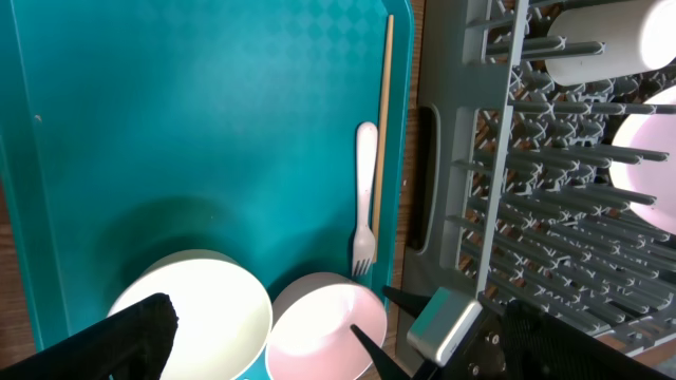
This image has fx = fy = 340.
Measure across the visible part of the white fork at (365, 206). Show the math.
Actual span ≈ 15.8 cm
Edges: (363, 275), (368, 123)
Span in the image = √((368 - 363)² + (275 - 123)²) = 152 px
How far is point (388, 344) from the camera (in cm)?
41.7
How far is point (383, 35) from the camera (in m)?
0.31
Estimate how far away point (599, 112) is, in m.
0.39
